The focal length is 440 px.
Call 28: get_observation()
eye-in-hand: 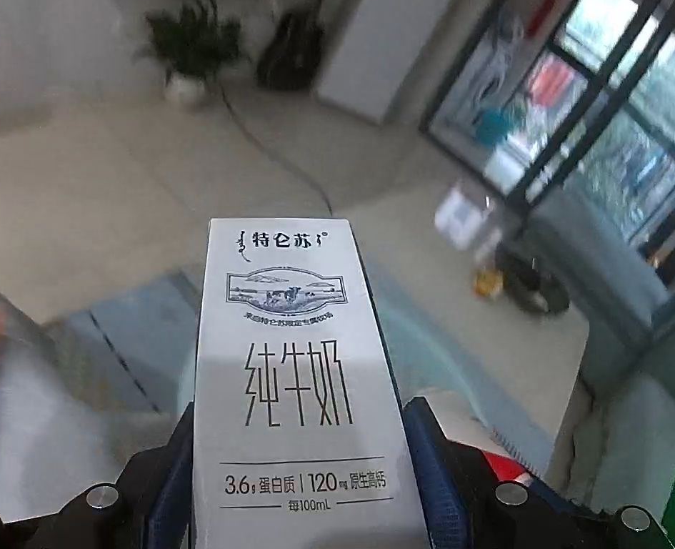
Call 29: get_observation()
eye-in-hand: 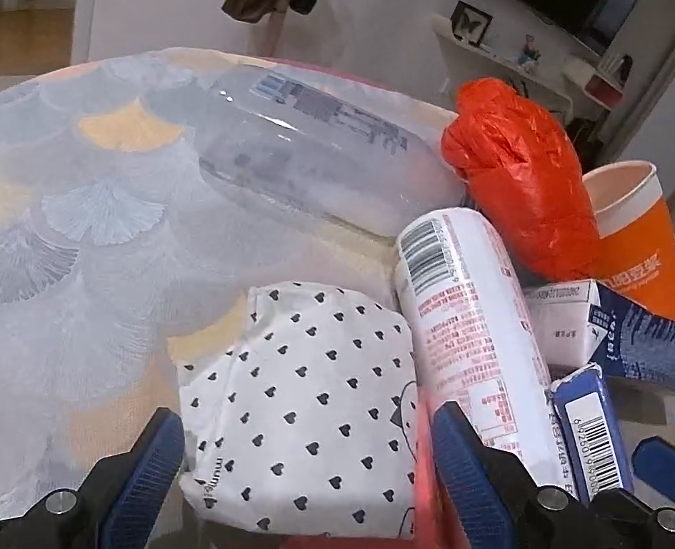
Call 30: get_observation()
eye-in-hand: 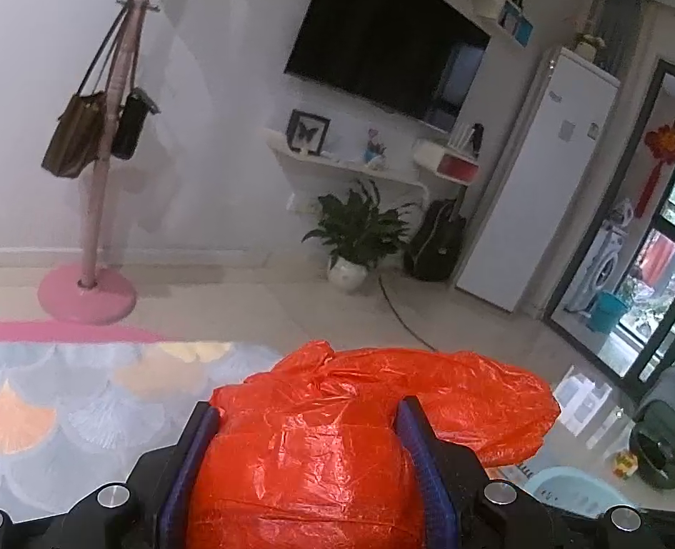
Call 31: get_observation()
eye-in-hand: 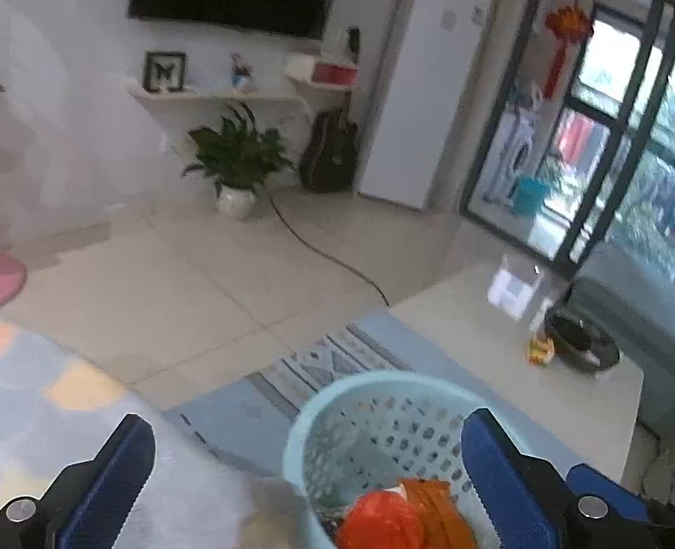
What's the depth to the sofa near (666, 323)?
4.5 feet
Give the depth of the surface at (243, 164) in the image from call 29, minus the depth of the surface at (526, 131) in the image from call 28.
-11.5 feet
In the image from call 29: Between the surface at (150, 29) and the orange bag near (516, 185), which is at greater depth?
the surface at (150, 29)
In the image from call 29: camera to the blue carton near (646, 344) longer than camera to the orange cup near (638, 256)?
no
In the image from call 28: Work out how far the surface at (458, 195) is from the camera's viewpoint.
4.5 feet
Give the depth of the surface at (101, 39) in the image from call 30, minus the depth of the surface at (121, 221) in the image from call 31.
-2.1 feet
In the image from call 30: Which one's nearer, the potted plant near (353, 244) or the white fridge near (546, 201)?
the potted plant
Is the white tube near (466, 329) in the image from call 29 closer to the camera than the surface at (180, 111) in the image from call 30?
yes
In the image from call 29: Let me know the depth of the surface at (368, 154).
0.6 feet
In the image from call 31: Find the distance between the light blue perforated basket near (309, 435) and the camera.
1.2 feet
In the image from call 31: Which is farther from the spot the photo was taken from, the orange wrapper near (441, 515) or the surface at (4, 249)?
the surface at (4, 249)
